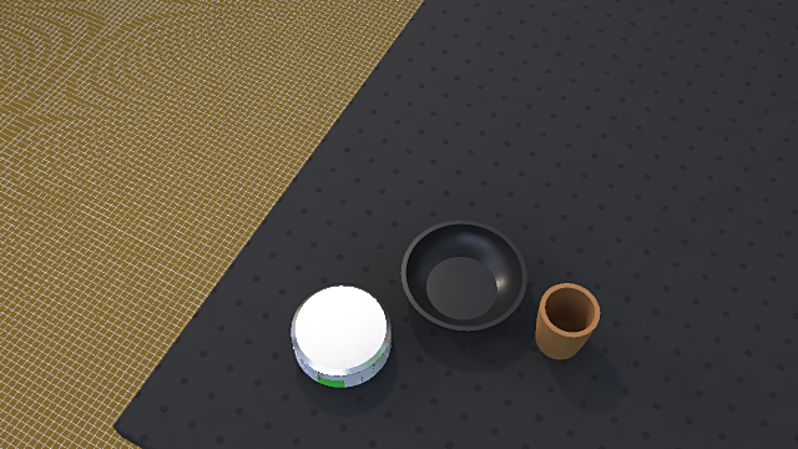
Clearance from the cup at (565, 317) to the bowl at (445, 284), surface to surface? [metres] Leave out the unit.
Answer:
0.017
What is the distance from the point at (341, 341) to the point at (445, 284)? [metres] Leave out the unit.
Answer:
0.118
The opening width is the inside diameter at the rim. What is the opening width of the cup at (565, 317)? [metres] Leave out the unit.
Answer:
0.041
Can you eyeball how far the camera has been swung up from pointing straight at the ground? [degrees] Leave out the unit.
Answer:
32
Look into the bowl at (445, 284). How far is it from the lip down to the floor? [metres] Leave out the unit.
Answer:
0.027
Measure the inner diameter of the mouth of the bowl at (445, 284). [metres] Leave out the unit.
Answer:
0.103
